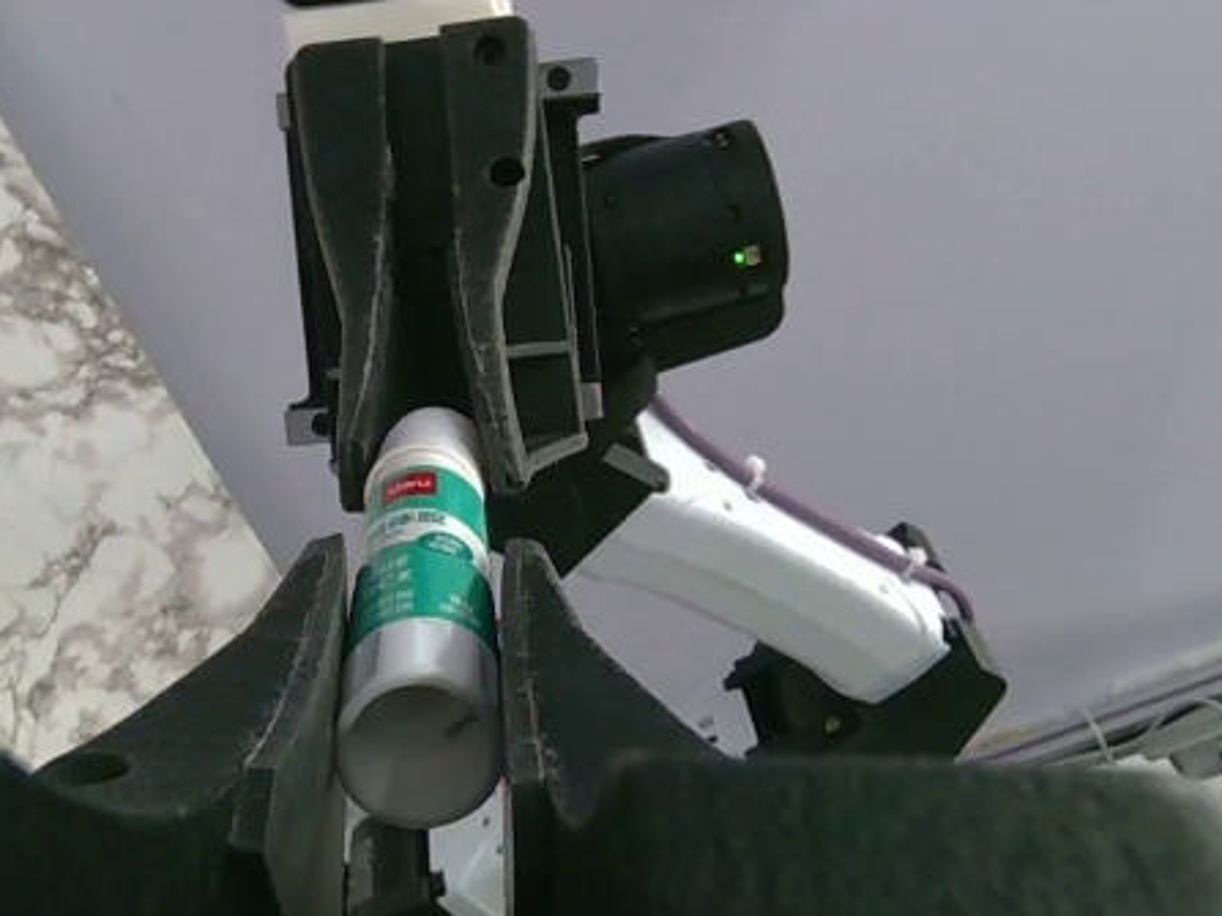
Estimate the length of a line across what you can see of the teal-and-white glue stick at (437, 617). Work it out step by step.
True size ≈ 1.6 cm
Edge pixels: (351, 617), (493, 617)
Apparent size = 493 - 351 = 142 px
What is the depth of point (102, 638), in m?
0.652
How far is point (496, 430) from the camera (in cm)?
19.2
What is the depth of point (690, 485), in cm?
40.7
